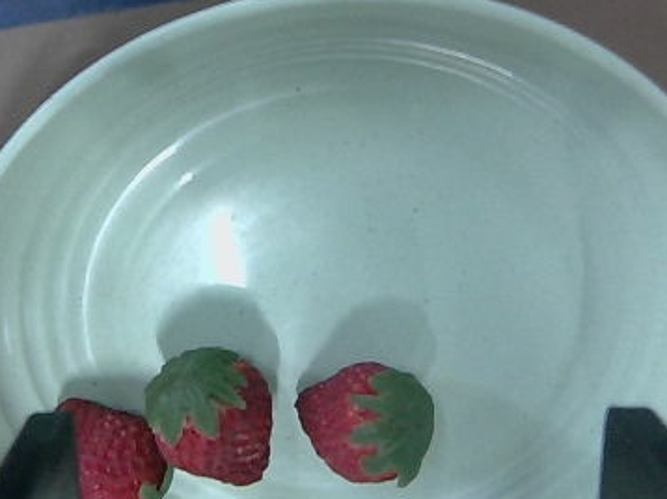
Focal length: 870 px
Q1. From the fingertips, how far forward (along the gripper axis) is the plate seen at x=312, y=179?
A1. 0.058 meters.

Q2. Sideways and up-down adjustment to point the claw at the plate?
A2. 0.004 meters to the left, 0.036 meters up.

